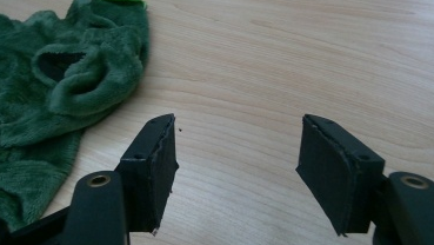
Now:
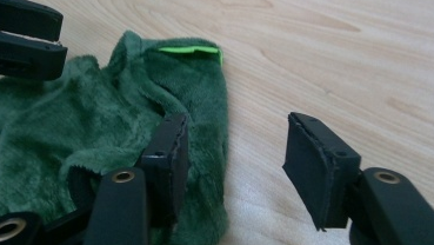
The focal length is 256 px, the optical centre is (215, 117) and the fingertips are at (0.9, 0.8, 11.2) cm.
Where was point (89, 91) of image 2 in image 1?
[50, 27]
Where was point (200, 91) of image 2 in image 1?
[128, 18]
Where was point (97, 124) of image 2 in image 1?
[57, 42]
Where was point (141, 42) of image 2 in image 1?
out of view
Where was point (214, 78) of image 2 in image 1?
[139, 13]
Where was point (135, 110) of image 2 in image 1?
[83, 30]
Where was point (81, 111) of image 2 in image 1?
[45, 37]
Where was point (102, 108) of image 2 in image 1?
[61, 35]
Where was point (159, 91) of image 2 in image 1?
[100, 18]
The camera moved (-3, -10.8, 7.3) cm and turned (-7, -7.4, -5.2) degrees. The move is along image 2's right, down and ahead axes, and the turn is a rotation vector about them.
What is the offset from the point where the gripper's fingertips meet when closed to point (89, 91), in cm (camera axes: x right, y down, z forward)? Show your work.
In image 1: (50, 27)
Lens distortion: small
Corrected for the turn = (50, 27) rotated by (7, 7.4, 5.2) degrees = (96, -15)
Parallax in y = -15 - 91 = -106 px
Pixels from centre = -15 - 117 = -132 px
Depth = (focal length * move down - pixels from centre * move ahead) / parallax = (256 * (-10.8) - (-132) * 7.3) / (-106) = (-2764.8 - (-963.6)) / (-106) = -1801.2 / (-106) = 17.0 cm
Right of the camera = (x - centre x) * depth / focal length = (89 - 215) * 17.0 / 256 = -8.4 cm
Down from the camera = (y - centre y) * depth / focal length = (91 - 117) * 17.0 / 256 = -1.7 cm
Offset = (right, down, depth) - fingertips = (-8.4, -1.7, 17.0) - (0.9, 0.8, 11.2) = (-9.3, -2.5, 5.8) cm
Between the fingers? no
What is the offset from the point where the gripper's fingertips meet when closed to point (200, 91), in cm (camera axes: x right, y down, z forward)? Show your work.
In image 1: (128, 18)
Lens distortion: small
Corrected for the turn = (128, 18) rotated by (7, 7.4, 5.2) degrees = (170, -22)
Parallax in y = -22 - 91 = -113 px
Pixels from centre = -22 - 117 = -139 px
Depth = (focal length * move down - pixels from centre * move ahead) / parallax = (256 * (-10.8) - (-139) * 7.3) / (-113) = (-2764.8 - (-1014.7)) / (-113) = -1750.1 / (-113) = 15.5 cm
Right of the camera = (x - centre x) * depth / focal length = (200 - 215) * 15.5 / 256 = -0.9 cm
Down from the camera = (y - centre y) * depth / focal length = (91 - 117) * 15.5 / 256 = -1.6 cm
Offset = (right, down, depth) - fingertips = (-0.9, -1.6, 15.5) - (0.9, 0.8, 11.2) = (-1.8, -2.4, 4.3) cm
Between the fingers? no
